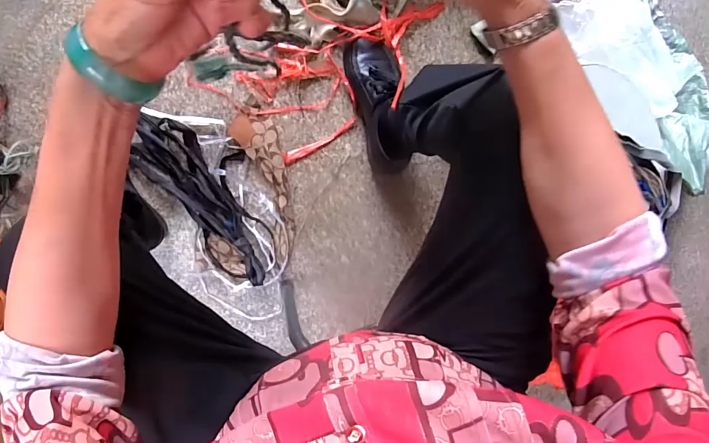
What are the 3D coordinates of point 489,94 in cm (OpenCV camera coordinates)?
(11.6, -10.5, 33.4)

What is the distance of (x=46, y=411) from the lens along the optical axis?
171 millimetres

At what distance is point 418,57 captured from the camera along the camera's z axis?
0.696 m

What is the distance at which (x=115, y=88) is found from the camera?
0.184m

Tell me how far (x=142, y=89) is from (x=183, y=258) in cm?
54.4

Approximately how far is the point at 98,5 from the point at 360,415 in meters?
0.261

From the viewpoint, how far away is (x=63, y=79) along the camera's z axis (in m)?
0.171

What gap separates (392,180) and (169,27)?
56.8 cm

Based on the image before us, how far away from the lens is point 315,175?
0.708 meters

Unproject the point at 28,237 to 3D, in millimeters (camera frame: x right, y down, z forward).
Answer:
(-179, 8, 185)

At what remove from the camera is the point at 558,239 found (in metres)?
0.267

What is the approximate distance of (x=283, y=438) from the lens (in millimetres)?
229

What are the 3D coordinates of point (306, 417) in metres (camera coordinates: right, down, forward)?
(-0.025, 0.118, 0.234)

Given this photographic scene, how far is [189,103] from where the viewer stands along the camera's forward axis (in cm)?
64.3

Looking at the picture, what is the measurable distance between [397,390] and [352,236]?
1.705 ft

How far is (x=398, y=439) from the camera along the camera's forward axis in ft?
0.711

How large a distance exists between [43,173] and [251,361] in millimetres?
261
